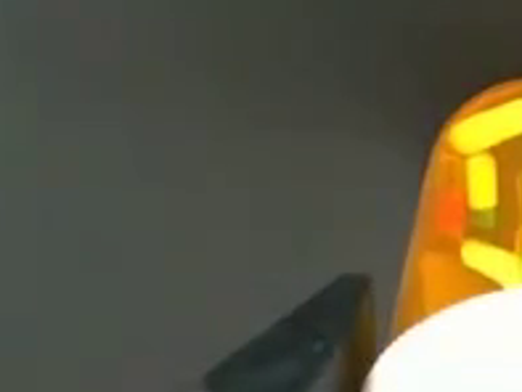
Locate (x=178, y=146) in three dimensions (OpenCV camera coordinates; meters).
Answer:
(-0.014, -0.009, 0.164)

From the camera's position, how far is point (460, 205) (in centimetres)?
11.0

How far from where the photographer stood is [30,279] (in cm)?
19.1

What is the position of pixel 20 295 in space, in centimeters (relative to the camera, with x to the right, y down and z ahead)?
(-4.8, 2.0, 19.5)

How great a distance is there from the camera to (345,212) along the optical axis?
0.161 metres

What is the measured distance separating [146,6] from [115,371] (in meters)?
0.085

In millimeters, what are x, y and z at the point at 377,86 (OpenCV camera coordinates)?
(20, -19, 146)

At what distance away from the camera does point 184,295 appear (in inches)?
7.15

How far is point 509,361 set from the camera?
78 millimetres

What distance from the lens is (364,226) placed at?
0.161m

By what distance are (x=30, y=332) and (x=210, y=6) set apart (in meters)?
0.088

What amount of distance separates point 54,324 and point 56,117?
50 millimetres

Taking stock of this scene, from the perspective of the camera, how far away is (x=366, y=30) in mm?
141

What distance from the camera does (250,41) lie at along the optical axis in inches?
5.85

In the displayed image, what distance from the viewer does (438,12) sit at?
0.136 metres
